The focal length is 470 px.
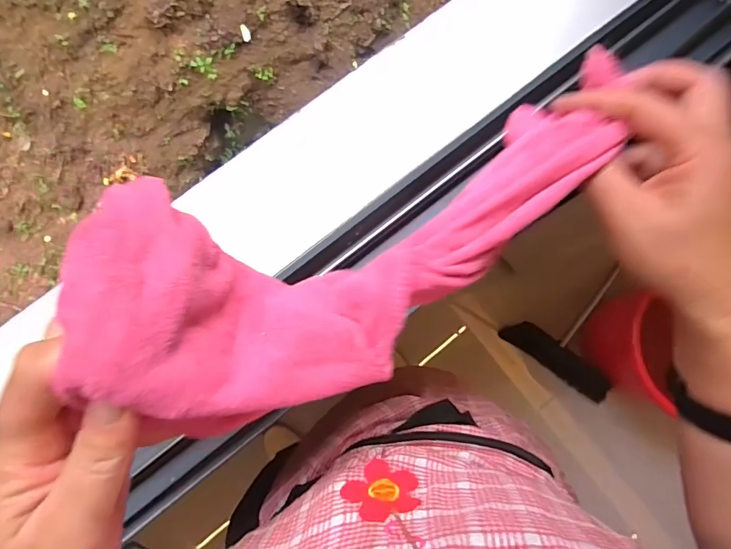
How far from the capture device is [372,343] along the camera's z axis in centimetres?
25.1

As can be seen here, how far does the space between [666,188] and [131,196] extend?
0.28 meters

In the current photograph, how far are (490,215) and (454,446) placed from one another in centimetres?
19.2

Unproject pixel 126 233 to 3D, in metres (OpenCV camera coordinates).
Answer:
(-0.099, -0.017, 0.188)

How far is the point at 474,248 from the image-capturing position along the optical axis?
10.66 inches

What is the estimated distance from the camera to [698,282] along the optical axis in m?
0.26

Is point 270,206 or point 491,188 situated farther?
point 270,206

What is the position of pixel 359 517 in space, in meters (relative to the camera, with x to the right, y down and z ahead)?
(-0.004, 0.130, 0.255)

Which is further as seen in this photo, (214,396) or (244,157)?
(244,157)

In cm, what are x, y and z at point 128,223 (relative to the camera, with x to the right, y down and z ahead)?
(-10.0, -2.2, 19.1)

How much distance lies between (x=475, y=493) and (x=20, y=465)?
22.2cm

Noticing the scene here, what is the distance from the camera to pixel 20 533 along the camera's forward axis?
0.563 feet

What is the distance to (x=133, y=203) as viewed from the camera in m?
0.20

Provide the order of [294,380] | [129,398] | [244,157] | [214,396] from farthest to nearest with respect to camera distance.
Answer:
[244,157] → [294,380] → [214,396] → [129,398]

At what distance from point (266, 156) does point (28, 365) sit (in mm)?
298

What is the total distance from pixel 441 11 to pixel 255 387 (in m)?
0.40

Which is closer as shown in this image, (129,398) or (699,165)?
(129,398)

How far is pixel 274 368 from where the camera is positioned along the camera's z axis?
0.704ft

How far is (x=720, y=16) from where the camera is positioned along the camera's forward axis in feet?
1.45

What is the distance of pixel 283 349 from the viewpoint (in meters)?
0.22

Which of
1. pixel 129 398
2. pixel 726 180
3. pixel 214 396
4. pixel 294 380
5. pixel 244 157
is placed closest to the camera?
pixel 129 398

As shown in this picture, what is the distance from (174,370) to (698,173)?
0.917 feet

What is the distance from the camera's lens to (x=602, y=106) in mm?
278
